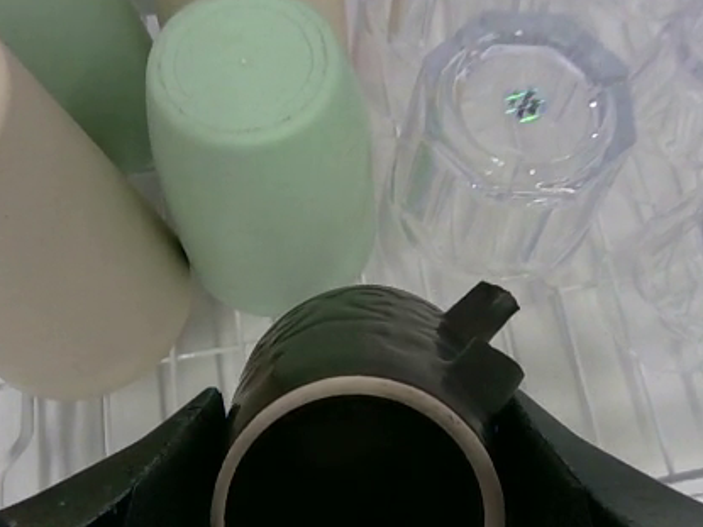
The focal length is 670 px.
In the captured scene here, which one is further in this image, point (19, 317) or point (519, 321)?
point (519, 321)

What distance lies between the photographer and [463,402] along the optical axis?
0.110 meters

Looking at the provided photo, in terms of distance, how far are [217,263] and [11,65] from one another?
102 mm

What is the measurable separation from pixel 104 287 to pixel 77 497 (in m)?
0.145

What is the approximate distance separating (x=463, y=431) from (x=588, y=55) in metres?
0.148

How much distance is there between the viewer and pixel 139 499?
87 mm

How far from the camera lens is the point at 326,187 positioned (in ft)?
0.720

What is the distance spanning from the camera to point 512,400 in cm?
13.1

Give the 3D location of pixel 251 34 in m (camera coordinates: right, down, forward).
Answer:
(-0.027, -0.063, 0.189)

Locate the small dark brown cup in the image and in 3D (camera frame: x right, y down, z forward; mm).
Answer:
(361,521), at (2, 48, 119)

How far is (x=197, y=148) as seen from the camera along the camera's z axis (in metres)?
0.192

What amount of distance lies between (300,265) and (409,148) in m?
0.058

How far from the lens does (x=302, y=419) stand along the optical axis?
11.7 centimetres

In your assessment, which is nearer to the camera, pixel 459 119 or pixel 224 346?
pixel 459 119

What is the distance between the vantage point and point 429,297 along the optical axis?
316mm

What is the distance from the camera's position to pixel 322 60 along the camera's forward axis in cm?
19.0

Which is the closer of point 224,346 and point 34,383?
point 34,383

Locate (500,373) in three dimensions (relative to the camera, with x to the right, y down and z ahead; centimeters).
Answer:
(2.8, 2.0, 12.1)
